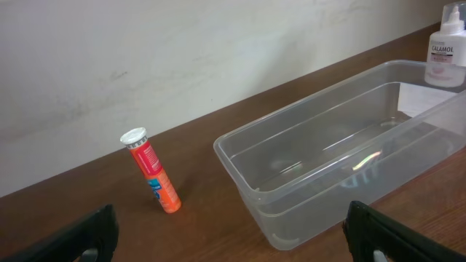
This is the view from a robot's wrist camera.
If the gripper shifted slightly left, as seen from its camera, would its distance to the bottle at (445, 76) become smaller or larger? Answer: Larger.
In the camera's view, which direction should the gripper travel to reach the bottle at (445, 76), right or left? Answer: Right.
